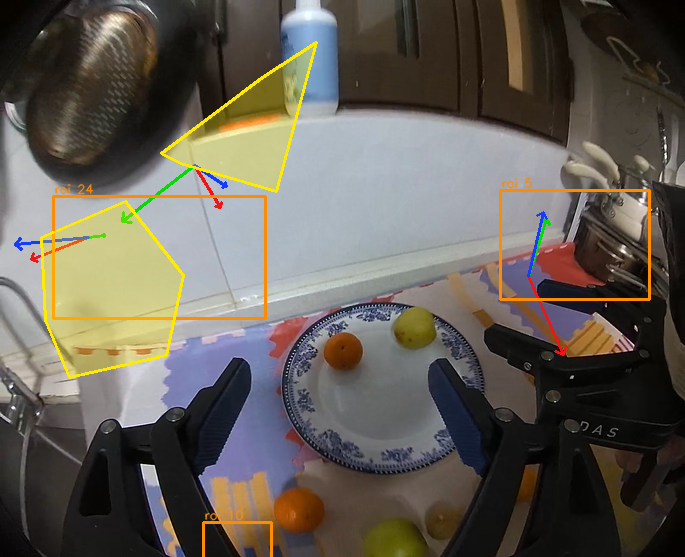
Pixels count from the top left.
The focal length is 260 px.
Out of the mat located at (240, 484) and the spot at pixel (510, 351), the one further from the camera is the mat located at (240, 484).
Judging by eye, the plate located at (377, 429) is 222mm from the camera.
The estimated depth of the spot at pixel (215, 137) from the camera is 198mm.
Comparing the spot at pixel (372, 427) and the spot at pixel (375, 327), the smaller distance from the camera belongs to the spot at pixel (372, 427).
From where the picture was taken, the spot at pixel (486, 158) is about 292mm away.
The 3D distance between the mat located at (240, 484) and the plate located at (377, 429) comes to 141mm.
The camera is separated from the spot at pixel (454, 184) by 306mm.
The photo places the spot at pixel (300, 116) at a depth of 224mm.
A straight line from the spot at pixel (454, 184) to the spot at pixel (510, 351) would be 266mm long.
